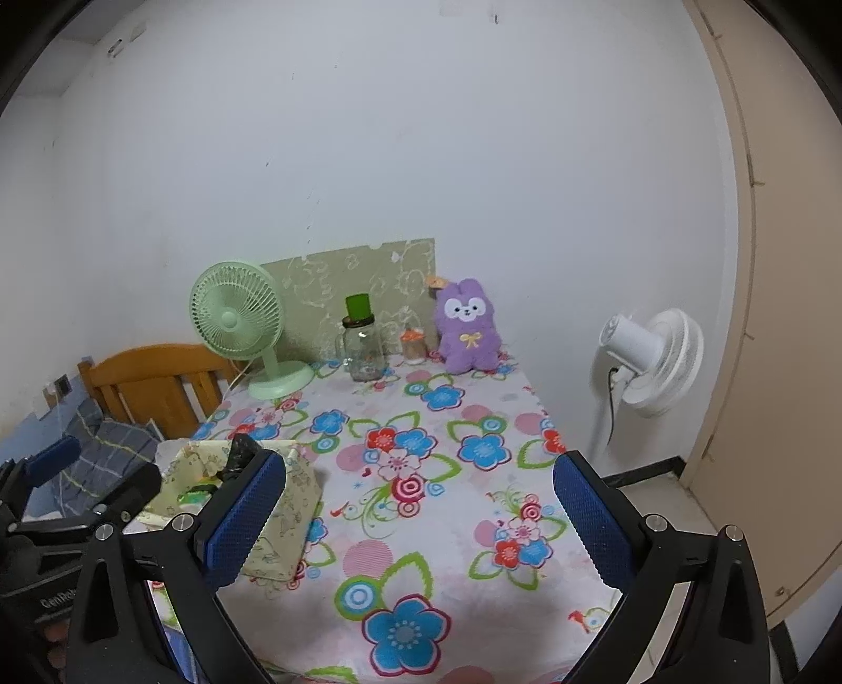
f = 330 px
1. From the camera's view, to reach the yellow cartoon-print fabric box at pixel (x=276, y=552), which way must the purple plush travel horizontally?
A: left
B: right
A: left
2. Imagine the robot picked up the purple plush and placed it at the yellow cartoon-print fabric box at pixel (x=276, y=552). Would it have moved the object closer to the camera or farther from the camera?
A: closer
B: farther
A: closer
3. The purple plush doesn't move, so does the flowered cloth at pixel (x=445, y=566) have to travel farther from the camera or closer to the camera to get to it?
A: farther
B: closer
A: farther
